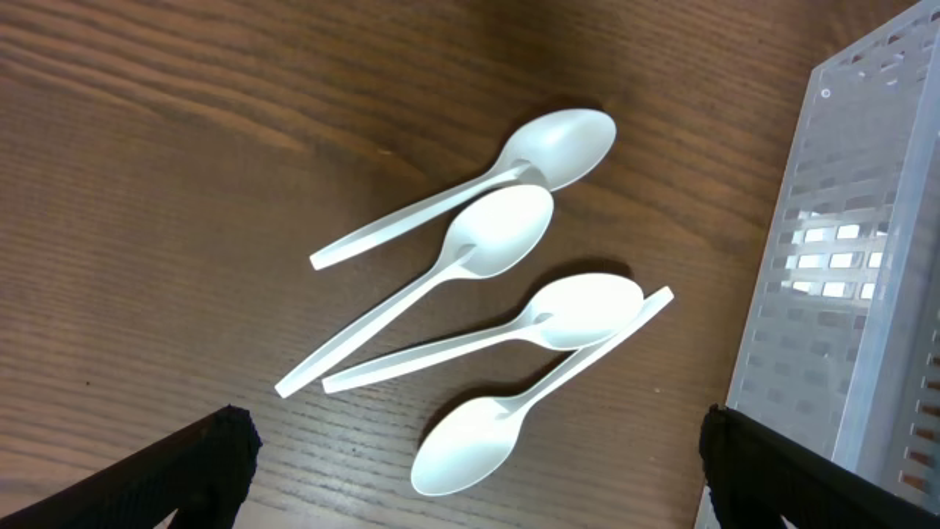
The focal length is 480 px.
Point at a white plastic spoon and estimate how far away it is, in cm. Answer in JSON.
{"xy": [497, 228], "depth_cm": 24.2}
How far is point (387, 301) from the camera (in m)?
0.247
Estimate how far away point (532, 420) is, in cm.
25.5
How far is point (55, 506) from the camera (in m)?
0.057
